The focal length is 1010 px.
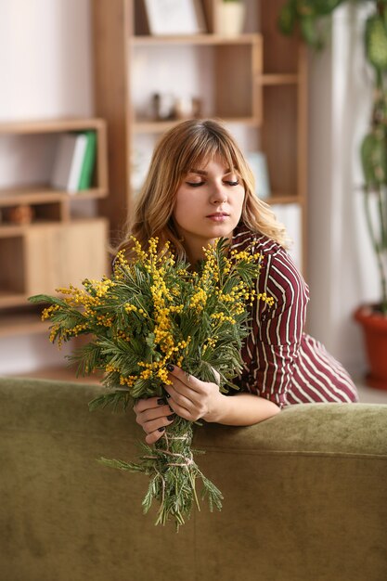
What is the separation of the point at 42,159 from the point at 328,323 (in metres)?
1.53

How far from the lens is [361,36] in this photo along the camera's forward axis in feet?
15.0

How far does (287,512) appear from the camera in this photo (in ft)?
6.01

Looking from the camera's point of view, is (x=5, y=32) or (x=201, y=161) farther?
(x=5, y=32)

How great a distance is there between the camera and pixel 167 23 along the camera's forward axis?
4.44 meters

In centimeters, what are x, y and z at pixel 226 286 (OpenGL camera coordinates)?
(6, 1, -167)

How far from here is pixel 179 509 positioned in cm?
170

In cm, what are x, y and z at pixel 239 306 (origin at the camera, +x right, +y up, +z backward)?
(8, -3, -168)

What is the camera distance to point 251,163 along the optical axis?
4.80 metres

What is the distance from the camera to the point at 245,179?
74.0 inches

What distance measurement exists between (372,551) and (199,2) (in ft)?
10.7

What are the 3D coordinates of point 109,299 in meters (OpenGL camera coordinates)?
(-0.14, -0.01, -1.64)

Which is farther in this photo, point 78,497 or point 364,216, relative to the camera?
point 364,216

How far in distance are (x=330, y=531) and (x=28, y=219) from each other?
108 inches

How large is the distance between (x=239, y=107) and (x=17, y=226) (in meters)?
1.25

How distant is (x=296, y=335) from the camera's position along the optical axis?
1.87 m

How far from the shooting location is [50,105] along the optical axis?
14.6ft

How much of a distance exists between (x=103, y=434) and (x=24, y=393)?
201 mm

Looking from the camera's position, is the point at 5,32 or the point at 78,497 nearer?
the point at 78,497

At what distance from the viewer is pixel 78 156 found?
14.1ft

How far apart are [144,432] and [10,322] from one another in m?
2.53
